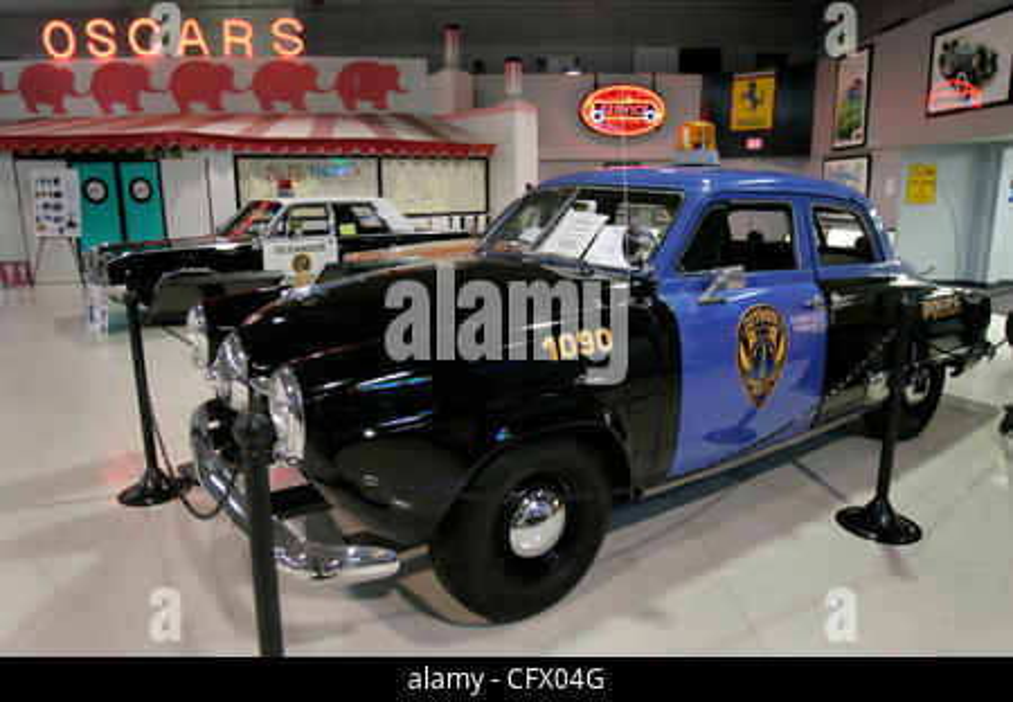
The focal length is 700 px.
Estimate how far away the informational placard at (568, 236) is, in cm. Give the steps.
Edge pixels: (537, 250), (608, 217)
Physical span ≈ 38.8 cm
Apparent span = √((608 − 537)² + (250 − 217)²) = 78 px
Depth = focal length × physical span / apparent span = 700 × 38.8 / 78 = 348.2 cm
